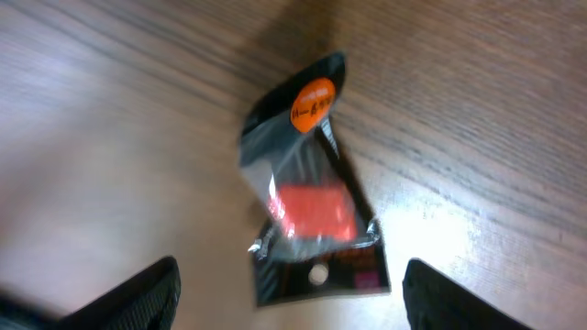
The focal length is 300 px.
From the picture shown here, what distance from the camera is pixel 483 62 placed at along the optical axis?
4.75 inches

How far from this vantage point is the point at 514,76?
121 millimetres

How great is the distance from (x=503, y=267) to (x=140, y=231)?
234mm

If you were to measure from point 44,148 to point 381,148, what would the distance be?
216 mm

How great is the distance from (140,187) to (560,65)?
0.743ft

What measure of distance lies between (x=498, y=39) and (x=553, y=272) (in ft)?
0.428

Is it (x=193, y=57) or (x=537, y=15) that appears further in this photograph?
(x=193, y=57)

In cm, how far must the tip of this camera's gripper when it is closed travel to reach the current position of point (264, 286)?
13.3

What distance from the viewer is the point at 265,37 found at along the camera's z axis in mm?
134

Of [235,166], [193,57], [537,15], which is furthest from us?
[235,166]

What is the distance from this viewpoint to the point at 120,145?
0.598 ft

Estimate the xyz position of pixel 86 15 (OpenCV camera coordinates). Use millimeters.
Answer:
(-102, -75, 147)

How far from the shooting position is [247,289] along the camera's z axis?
8.71 inches

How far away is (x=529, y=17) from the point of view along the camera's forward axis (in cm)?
11.1

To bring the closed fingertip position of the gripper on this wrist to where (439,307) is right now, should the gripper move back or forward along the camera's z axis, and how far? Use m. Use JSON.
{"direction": "back", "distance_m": 0.023}

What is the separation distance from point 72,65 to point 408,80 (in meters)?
0.176

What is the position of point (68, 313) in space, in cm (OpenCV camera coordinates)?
(-22.9, 15.4, 30.4)

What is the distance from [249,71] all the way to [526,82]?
0.392ft

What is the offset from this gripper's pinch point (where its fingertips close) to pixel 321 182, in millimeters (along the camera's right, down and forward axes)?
(15, -26, 48)

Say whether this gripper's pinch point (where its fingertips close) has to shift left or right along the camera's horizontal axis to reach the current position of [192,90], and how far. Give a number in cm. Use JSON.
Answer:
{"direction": "left", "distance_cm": 5.1}

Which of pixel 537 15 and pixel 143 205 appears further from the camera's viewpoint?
pixel 143 205

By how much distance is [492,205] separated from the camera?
14.8 cm

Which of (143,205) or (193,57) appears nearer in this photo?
(193,57)

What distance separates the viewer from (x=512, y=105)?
0.126 m

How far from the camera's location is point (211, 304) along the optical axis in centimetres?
24.1

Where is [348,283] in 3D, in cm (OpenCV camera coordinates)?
(3.8, 7.8, 19.4)

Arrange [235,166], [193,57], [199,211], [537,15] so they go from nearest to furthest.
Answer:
[537,15], [193,57], [235,166], [199,211]
